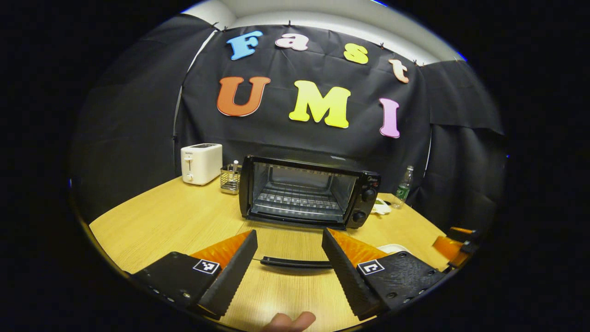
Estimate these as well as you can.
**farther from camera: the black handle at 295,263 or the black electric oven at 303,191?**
the black electric oven

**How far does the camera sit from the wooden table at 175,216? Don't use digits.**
two hundred sixty-three millimetres

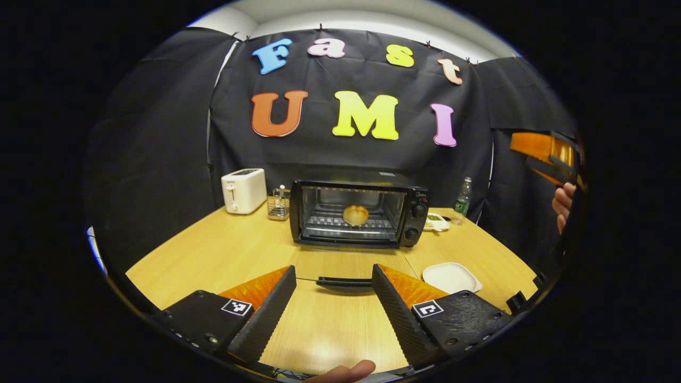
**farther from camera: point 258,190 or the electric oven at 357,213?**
point 258,190

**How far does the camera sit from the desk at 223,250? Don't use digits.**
three hundred twenty-seven millimetres

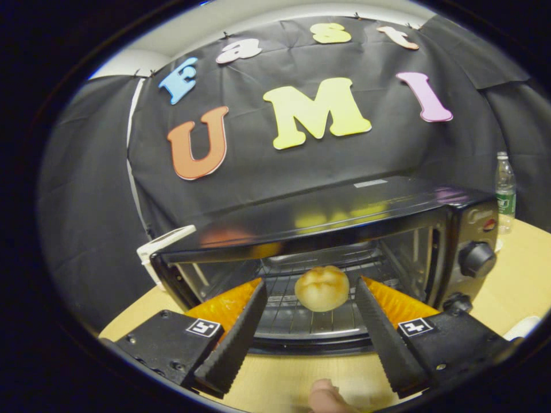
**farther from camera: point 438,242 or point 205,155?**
point 205,155

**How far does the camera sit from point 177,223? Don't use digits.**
seven hundred forty-three millimetres

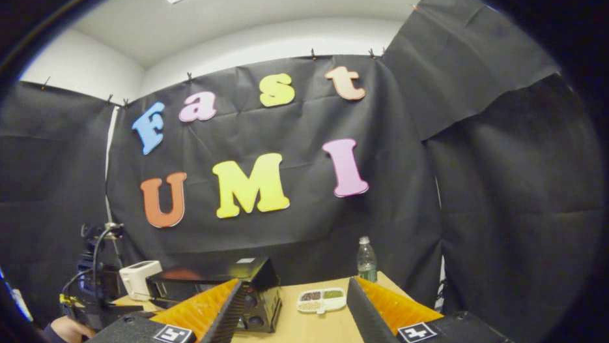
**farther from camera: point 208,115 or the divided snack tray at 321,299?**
point 208,115

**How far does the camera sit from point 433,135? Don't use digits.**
eight hundred fifty millimetres

